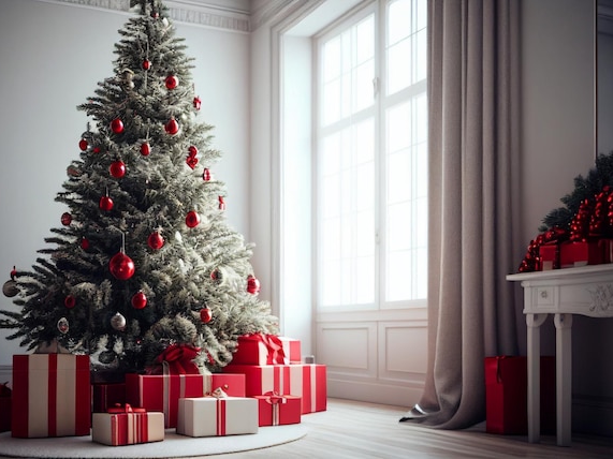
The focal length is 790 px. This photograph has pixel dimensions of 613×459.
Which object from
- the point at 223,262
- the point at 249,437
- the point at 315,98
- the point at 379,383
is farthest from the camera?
the point at 315,98

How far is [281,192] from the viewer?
6.60 meters

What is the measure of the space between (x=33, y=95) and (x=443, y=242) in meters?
3.71

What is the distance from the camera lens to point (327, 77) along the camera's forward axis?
6.69 meters

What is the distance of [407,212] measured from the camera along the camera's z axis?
546 cm

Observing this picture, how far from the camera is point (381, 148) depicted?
5.80m

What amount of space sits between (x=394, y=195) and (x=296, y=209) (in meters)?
1.25

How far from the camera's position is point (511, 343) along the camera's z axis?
3.96 meters

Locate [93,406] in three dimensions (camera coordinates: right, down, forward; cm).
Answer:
(-111, 93, 409)

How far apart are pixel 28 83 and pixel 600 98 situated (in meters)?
4.49

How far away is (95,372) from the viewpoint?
4.37m

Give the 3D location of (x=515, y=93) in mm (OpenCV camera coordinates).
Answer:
(1087, -705, 4090)

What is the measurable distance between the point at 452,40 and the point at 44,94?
3.49 m

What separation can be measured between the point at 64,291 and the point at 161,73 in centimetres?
142

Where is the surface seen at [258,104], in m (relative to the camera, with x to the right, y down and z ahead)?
(-0.43, -1.12, 7.02)

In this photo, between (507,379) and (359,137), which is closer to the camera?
(507,379)

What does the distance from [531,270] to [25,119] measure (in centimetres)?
434

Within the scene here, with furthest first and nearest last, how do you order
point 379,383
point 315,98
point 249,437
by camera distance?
1. point 315,98
2. point 379,383
3. point 249,437

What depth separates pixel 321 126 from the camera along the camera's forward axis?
22.0 ft

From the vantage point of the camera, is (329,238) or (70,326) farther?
(329,238)

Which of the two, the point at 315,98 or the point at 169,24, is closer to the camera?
the point at 169,24

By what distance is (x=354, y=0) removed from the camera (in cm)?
605

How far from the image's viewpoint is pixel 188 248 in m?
4.37
